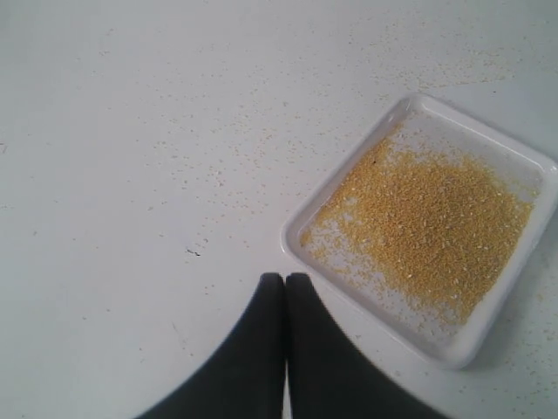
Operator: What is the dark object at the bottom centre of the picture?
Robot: It appears to be the black gripper of the robot or hand-held device.
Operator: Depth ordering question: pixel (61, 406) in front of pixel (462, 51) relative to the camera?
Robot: yes
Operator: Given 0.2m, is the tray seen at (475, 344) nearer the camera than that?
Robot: no
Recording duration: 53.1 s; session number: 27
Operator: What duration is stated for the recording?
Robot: 53.1 s
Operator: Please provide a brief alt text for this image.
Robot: Shallow tray of golden granules on a pale surface
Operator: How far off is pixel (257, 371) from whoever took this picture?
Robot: 0.072m
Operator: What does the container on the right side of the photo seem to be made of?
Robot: It seems to be made of pale plastic.
